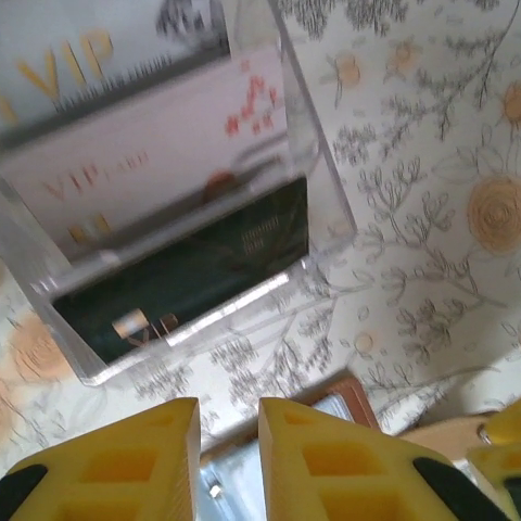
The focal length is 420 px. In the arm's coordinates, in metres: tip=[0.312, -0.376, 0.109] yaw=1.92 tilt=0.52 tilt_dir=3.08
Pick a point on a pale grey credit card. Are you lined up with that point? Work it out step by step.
Pale grey credit card: at (2, 65)
Where the gripper would land: (182, 346)
Offset right in the image ≈ -0.054 m
Offset up in the image ≈ 0.087 m
Image right, in the arm's axes = (cos(yaw), sin(yaw)) = (cos(1.92), sin(1.92)) = (-0.342, 0.940)
Image up, in the arm's axes = (-sin(yaw), cos(yaw)) = (-0.940, -0.342)
Move = offset right × image right + offset up × image up = -0.054 × (-0.342, 0.940) + 0.087 × (-0.940, -0.342) = (-0.063, -0.081) m
Goal = tip + move = (0.312, -0.376) + (-0.063, -0.081) = (0.249, -0.457) m
Distance to move = √((-0.063)² + (-0.081)²) = 0.103 m
Lined up (within 0.02 m)? 0.103 ≥ 0.02, so no
